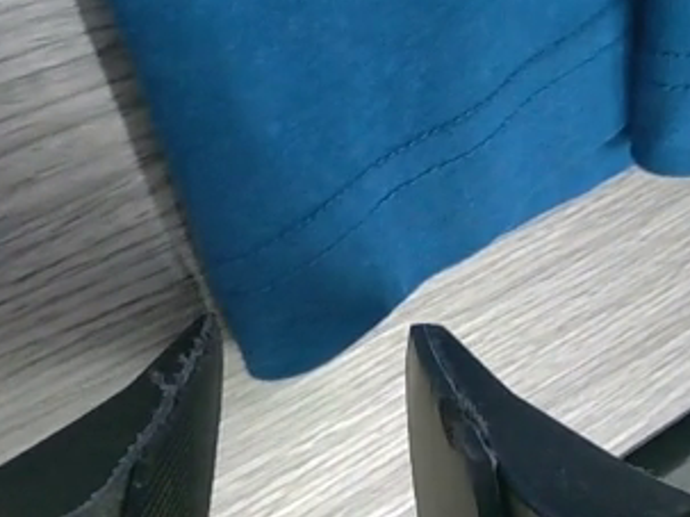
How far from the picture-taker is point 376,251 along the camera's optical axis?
15.5cm

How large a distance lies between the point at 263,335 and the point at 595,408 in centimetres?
10.7

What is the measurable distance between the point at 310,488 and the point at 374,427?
0.69 inches

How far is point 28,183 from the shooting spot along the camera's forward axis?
0.413 feet

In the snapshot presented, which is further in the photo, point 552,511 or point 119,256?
point 119,256

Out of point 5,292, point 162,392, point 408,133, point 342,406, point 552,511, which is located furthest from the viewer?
point 342,406

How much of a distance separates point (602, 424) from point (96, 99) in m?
0.156

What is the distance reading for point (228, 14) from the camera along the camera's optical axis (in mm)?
126

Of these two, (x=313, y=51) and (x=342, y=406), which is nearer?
(x=313, y=51)

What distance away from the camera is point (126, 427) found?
0.098m

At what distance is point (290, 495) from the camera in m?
0.178

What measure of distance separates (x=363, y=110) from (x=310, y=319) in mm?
37

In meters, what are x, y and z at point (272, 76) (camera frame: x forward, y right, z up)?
(0.133, -0.011, 0.027)

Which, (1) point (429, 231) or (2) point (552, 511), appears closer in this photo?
(2) point (552, 511)

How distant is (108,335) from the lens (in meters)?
0.142

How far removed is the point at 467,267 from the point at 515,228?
0.040 ft

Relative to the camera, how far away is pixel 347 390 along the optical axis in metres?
0.175

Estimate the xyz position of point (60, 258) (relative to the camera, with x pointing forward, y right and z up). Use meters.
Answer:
(0.133, -0.042, 0.000)

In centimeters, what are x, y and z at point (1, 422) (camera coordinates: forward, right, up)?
(13.8, -5.3, -2.5)

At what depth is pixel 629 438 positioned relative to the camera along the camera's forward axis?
237 mm

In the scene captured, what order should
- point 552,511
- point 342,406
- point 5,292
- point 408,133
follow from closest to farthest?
point 552,511 → point 5,292 → point 408,133 → point 342,406

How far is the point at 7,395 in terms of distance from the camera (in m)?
0.137
